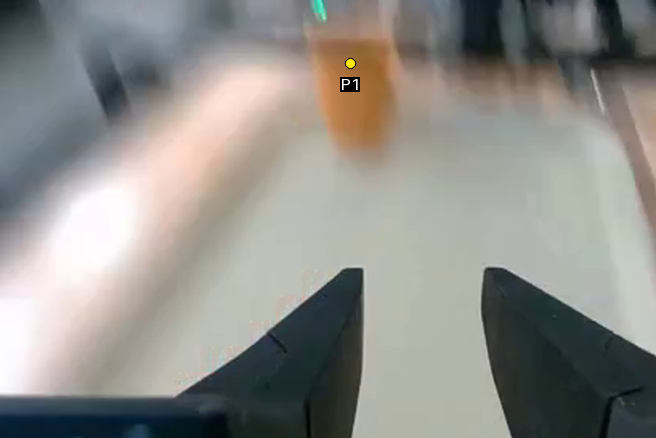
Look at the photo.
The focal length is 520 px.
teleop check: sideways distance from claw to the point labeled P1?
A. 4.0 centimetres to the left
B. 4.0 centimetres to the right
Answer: A
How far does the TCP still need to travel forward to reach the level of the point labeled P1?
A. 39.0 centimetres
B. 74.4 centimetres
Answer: A
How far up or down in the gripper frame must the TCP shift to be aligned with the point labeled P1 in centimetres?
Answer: 1.4 centimetres up
